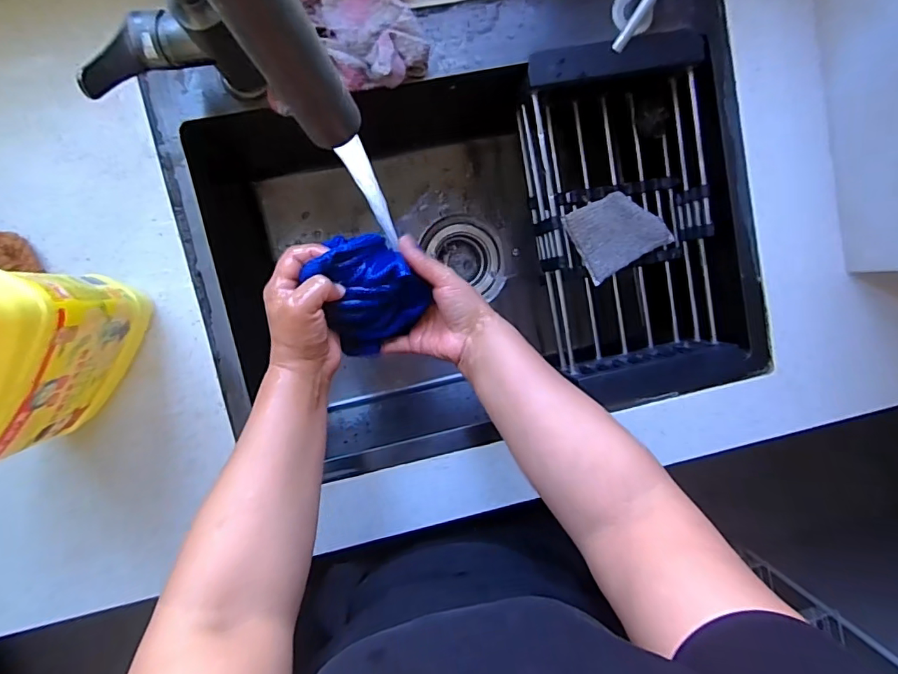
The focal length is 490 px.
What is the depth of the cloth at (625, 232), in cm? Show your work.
Edges: (582, 263), (662, 219)
Physical span ≈ 10.8 cm
Span in the image = √((662 - 582)² + (263 - 219)²) = 91 px
Depth = focal length × physical span / span in the image = 490 × 10.8 / 91 = 58.2 cm
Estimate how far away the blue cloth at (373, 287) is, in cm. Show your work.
Edges: (335, 236), (400, 336)
Physical span ≈ 10.8 cm
Span in the image = √((400 - 335)² + (336 - 236)²) = 119 px
Depth = focal length × physical span / span in the image = 490 × 10.8 / 119 = 44.5 cm
